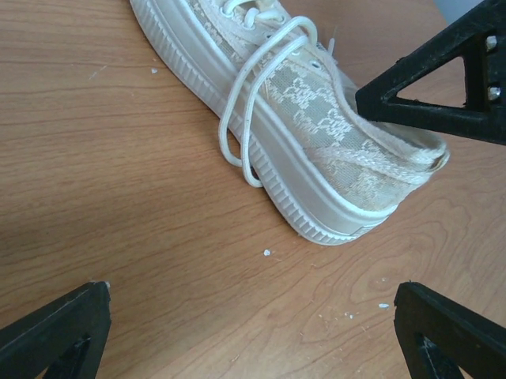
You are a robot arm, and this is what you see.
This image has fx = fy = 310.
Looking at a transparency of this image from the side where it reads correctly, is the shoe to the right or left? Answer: Right
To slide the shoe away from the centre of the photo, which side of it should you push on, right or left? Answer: Left
